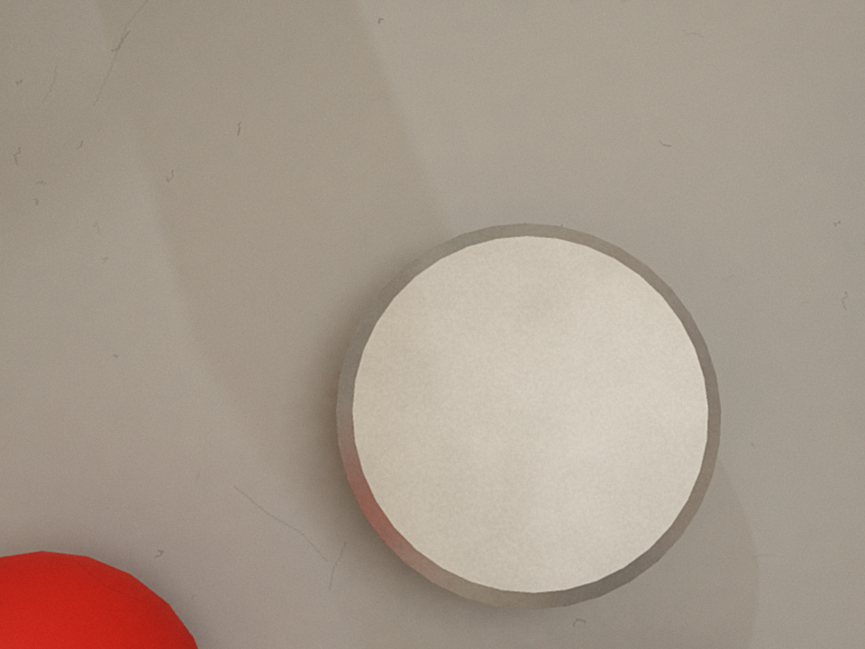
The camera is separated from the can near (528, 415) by 8.3 inches.
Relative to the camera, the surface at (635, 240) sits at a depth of 9.9 inches.
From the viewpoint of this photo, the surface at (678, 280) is 9.9 inches away.
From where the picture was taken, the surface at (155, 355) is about 9.8 inches away.
